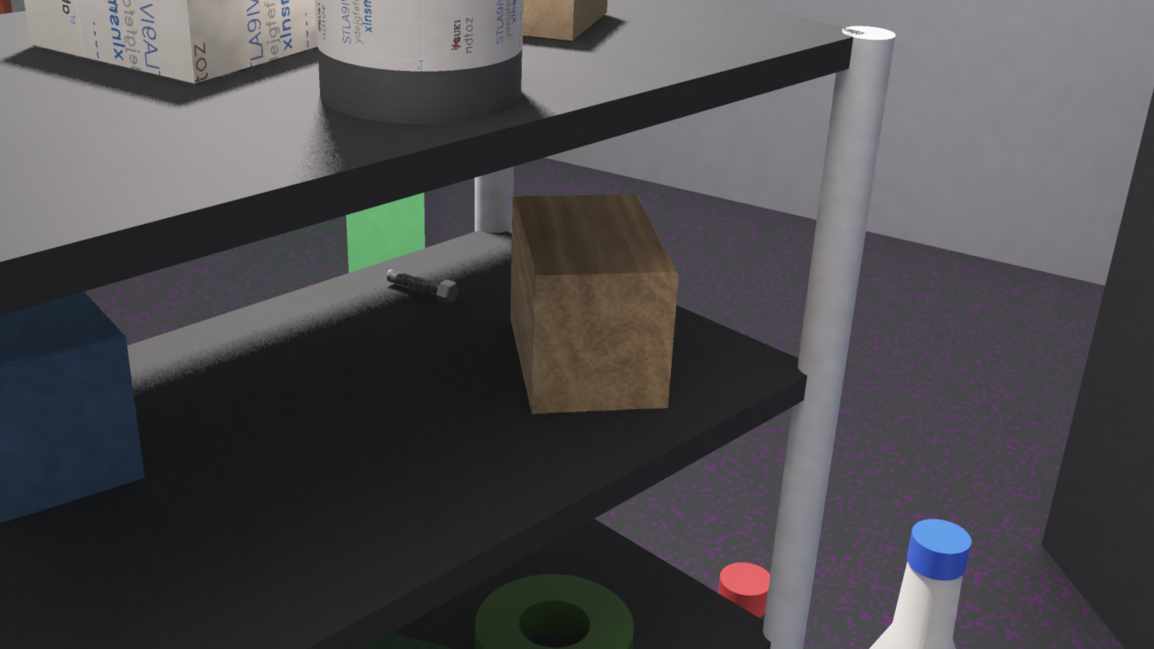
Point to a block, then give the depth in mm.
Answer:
(591, 304), 476 mm

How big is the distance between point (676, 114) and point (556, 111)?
5.3 centimetres

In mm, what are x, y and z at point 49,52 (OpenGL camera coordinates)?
(-168, 87, -408)

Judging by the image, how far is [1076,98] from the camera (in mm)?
3302

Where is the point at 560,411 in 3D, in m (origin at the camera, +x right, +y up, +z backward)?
(-0.007, -0.034, -0.495)

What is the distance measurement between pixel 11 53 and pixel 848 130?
0.291 metres

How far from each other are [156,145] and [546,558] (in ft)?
1.195

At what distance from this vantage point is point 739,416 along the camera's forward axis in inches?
19.80

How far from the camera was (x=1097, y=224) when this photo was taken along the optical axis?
3.395 meters

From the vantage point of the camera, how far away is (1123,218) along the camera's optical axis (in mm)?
2072

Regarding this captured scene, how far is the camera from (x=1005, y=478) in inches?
101.17

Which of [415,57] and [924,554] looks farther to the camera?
[924,554]

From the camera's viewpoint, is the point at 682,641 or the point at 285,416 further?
the point at 682,641

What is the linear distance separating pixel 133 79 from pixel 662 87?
0.526 feet

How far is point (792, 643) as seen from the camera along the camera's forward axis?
591mm

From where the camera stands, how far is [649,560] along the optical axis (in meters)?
0.646

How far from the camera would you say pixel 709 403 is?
1.663 ft

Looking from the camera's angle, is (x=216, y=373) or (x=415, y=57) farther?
(x=216, y=373)
